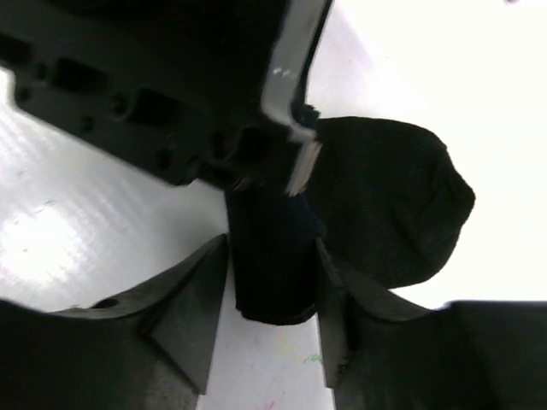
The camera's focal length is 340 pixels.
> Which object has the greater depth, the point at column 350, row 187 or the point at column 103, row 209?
The point at column 350, row 187
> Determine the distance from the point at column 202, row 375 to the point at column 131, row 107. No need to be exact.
Approximately 9 cm
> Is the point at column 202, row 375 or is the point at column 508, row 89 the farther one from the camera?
The point at column 508, row 89
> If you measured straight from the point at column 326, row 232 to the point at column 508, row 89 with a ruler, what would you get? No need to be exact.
Approximately 17 cm
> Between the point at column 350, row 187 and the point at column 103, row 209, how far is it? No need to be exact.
Approximately 11 cm
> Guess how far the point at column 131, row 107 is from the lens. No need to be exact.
Approximately 6 cm
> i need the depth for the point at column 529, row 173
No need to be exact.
Approximately 22 cm
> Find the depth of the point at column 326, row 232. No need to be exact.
Approximately 15 cm
